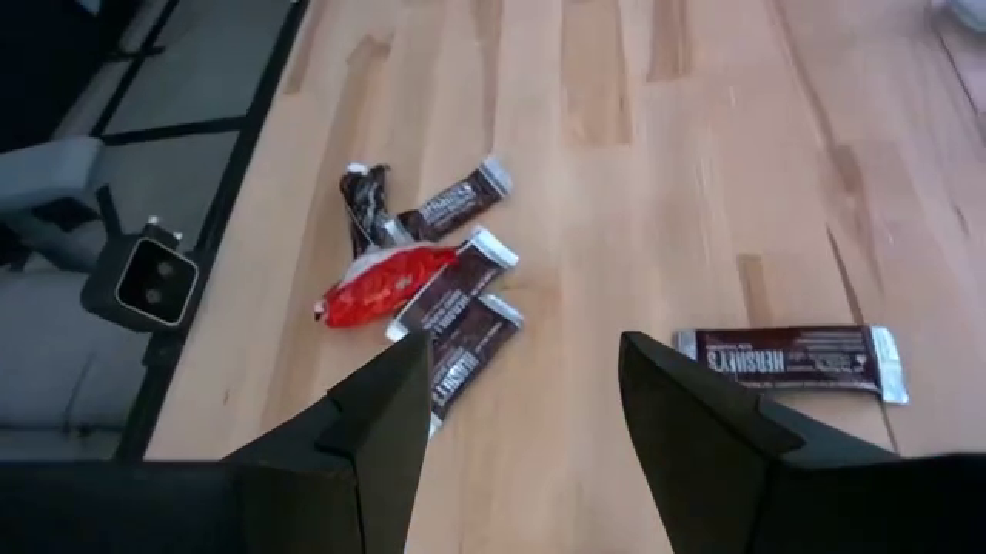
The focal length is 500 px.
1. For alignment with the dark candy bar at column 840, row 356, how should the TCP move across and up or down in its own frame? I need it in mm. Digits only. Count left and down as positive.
(-136, 49)
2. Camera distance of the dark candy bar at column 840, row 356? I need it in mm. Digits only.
208
